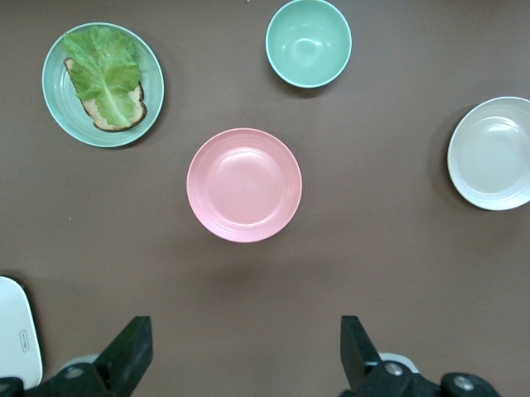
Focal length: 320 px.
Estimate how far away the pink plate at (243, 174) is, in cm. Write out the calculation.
Physical span: about 19.7 cm
Edges: (187, 185), (301, 185)
Span in the image = 301 - 187 = 114 px
Distance = focal length * physical span / span in the image = 320 * 19.7 / 114 = 55.3 cm
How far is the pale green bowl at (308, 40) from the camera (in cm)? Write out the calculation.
Physical span: about 13.6 cm
Edges: (266, 43), (351, 43)
Span in the image = 351 - 266 = 85 px
Distance = focal length * physical span / span in the image = 320 * 13.6 / 85 = 51.2 cm
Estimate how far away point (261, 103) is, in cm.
56.0
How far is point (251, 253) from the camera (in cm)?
59.3
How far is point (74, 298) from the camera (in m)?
0.597
